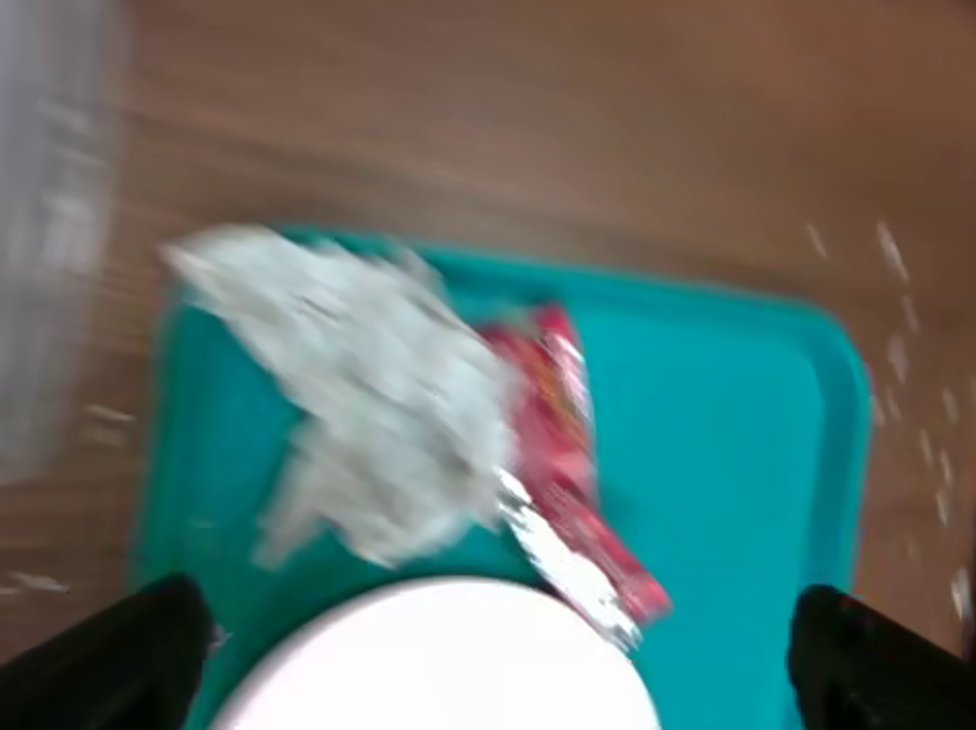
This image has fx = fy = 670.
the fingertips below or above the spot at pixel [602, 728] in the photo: above
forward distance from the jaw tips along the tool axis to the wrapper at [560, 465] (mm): 163
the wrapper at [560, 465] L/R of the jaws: right
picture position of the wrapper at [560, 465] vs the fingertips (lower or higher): higher
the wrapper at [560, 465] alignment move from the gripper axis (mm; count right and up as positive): [25, -85]
